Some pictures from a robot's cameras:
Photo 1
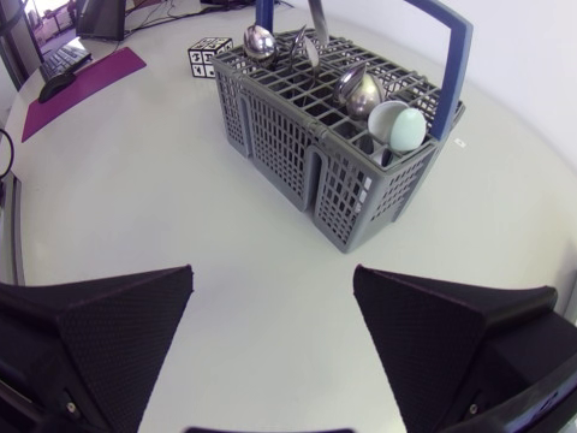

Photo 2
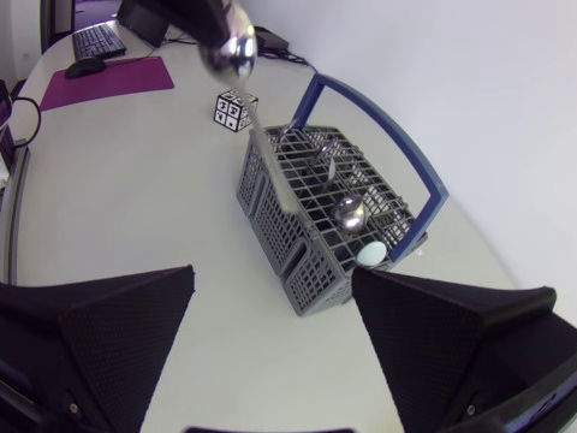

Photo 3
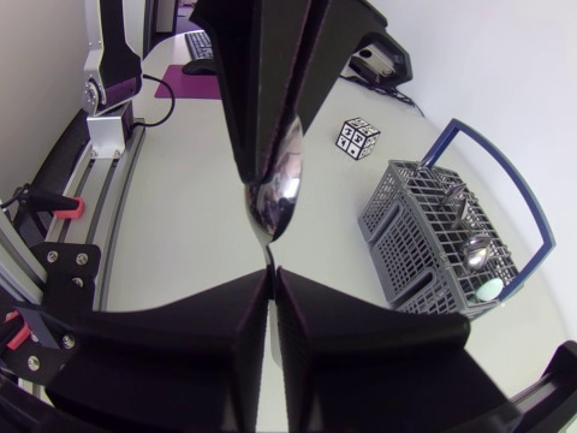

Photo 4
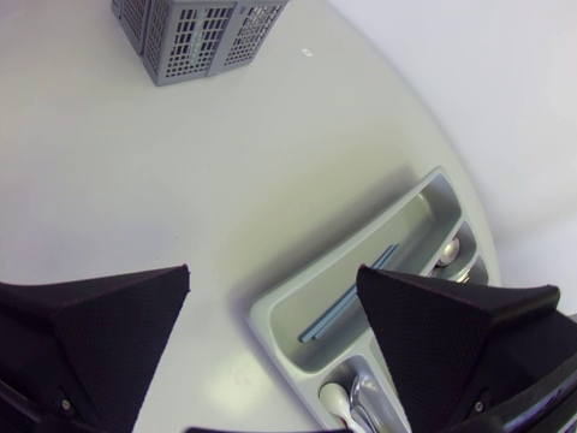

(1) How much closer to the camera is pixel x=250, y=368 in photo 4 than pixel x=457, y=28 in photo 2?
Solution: 254 mm
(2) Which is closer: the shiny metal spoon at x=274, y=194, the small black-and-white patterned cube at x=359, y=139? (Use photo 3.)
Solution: the shiny metal spoon
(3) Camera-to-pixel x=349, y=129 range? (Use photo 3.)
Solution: 521 mm
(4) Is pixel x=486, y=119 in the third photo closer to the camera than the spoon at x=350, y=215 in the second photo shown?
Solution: no
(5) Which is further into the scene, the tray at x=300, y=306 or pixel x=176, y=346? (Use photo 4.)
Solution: the tray at x=300, y=306
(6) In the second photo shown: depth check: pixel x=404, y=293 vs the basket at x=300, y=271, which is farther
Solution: the basket at x=300, y=271
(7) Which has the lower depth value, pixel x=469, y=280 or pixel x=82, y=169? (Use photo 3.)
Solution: pixel x=469, y=280
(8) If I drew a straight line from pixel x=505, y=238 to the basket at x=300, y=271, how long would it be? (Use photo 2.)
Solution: 582 mm
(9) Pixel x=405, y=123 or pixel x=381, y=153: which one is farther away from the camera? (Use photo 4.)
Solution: pixel x=405, y=123
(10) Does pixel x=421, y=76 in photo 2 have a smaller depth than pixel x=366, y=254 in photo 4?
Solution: no
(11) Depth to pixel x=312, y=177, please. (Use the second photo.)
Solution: 302 mm
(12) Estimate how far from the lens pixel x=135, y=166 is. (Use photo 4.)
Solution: 221 mm
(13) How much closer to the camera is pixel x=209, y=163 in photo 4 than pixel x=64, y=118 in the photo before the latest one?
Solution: 1145 mm
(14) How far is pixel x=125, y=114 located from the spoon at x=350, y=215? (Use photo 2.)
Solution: 483 mm
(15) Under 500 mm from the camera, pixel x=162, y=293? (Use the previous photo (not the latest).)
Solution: yes
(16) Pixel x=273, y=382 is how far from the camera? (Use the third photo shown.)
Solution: 241 mm
